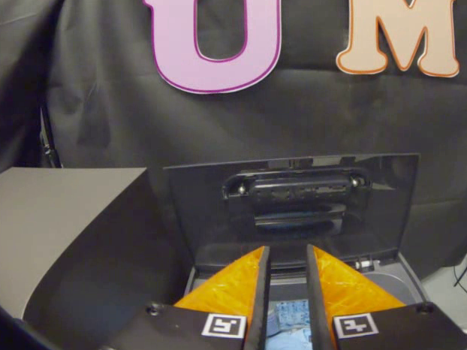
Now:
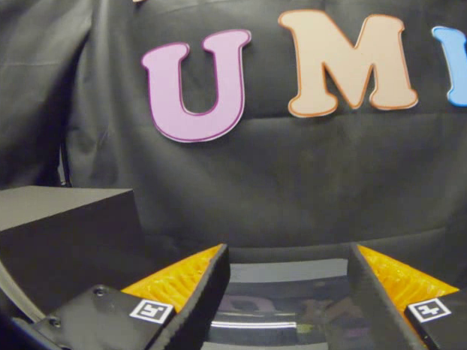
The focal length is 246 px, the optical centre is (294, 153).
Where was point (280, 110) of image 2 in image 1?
[323, 62]
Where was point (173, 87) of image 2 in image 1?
[187, 27]
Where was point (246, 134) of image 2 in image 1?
[278, 87]
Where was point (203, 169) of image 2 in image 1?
[220, 126]
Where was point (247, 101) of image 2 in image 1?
[284, 48]
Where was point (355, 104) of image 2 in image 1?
[404, 66]
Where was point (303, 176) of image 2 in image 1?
[338, 139]
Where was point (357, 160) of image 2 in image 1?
[395, 125]
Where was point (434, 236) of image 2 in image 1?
[447, 206]
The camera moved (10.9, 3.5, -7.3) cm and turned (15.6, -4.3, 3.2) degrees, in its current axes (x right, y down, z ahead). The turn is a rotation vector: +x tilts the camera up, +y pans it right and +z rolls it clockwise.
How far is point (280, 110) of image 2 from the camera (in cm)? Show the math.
Same point in image 1: (323, 62)
Lens distortion: too large to triangulate
Estimated depth ≈ 53.1 cm
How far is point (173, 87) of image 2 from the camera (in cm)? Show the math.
Same point in image 1: (187, 27)
Lens distortion: too large to triangulate
Estimated depth ≈ 53.5 cm
